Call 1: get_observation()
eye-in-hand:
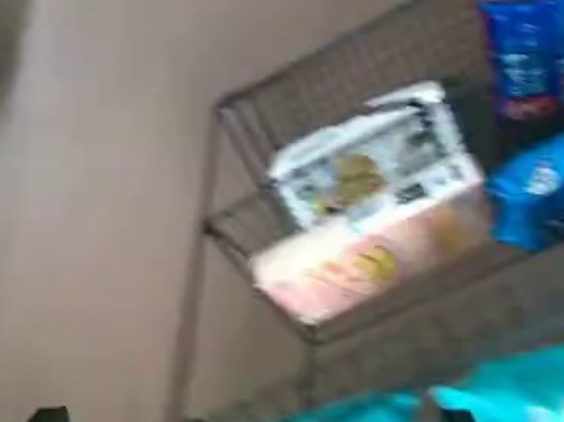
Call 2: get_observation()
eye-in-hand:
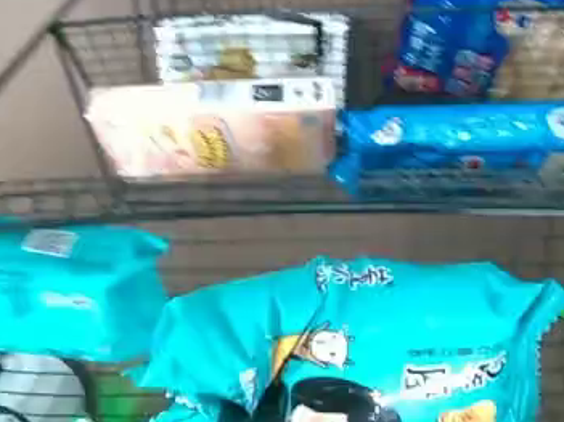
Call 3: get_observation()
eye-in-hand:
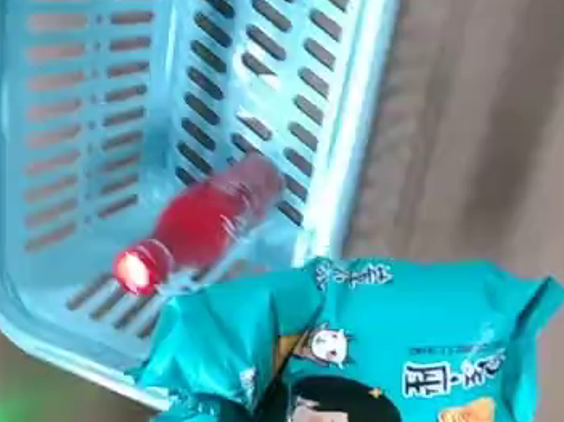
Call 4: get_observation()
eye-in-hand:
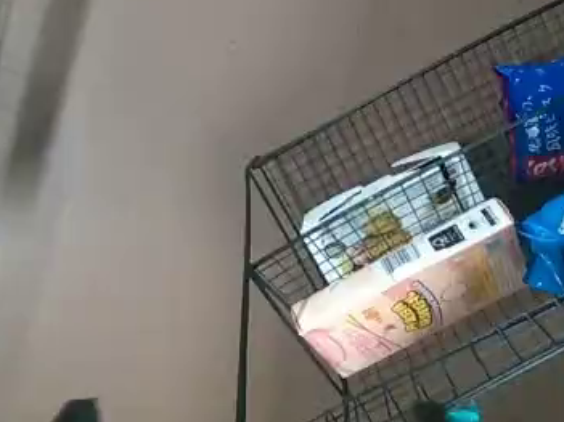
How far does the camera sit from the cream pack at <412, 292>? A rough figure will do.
16 in
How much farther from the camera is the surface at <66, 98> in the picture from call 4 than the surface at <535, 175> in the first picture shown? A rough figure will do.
9 in
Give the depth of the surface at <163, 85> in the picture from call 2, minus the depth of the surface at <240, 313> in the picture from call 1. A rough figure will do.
-10 in
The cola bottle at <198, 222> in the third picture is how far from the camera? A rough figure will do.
16 in
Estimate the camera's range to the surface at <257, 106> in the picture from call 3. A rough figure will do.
19 in
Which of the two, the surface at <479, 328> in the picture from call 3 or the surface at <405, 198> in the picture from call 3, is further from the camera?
the surface at <405, 198> in the picture from call 3
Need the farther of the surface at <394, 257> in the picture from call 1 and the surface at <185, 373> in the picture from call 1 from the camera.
the surface at <185, 373> in the picture from call 1
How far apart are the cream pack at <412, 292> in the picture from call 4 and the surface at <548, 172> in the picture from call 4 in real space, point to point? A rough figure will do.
8 in
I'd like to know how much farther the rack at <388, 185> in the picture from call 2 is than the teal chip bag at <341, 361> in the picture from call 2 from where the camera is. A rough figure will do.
10 in
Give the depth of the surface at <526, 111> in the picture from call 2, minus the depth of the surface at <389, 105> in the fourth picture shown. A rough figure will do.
-7 in
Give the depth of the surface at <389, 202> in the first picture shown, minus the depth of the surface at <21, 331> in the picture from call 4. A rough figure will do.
-11 in
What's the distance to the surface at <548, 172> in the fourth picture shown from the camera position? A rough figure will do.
21 in
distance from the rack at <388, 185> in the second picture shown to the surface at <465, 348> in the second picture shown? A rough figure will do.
10 in
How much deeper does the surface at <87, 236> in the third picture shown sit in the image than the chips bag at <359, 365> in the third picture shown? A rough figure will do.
13 in
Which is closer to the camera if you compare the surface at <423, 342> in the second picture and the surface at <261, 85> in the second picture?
the surface at <423, 342> in the second picture
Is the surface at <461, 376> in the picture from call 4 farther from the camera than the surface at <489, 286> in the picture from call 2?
yes
